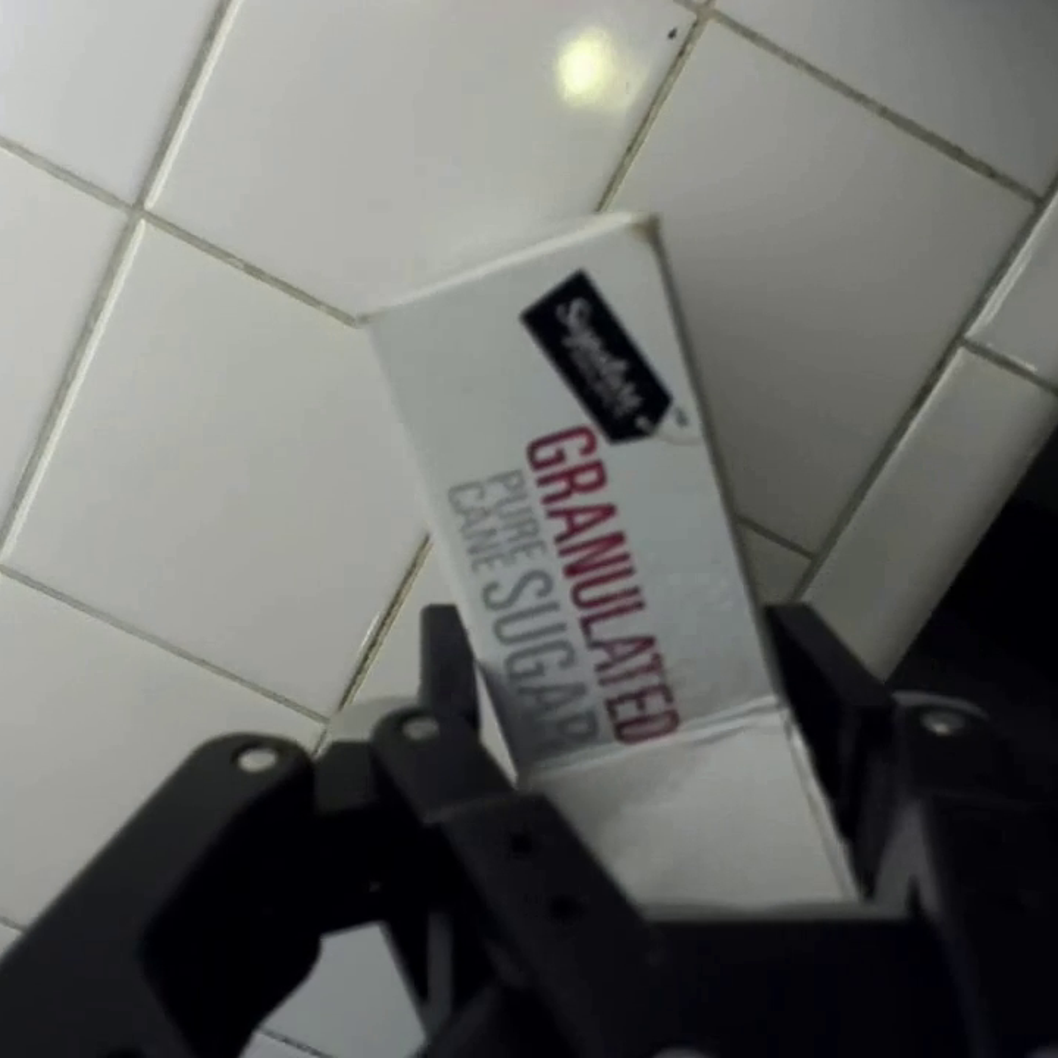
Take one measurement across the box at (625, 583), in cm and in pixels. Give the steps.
Physical size ≈ 3.8 cm
Endpoints: (467, 630), (738, 550)
Size in the image = √((738 - 467)² + (630 - 550)²) = 283 px
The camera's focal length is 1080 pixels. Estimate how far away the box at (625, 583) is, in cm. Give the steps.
Depth = focal length · physical size / size in the image = 1080 · 3.8 / 283 = 14.5 cm
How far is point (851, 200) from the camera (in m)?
0.286
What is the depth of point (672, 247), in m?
0.290
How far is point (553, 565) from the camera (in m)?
0.145
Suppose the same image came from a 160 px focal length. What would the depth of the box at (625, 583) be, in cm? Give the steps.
Depth = focal length · physical size / size in the image = 160 · 3.8 / 283 = 2.1 cm
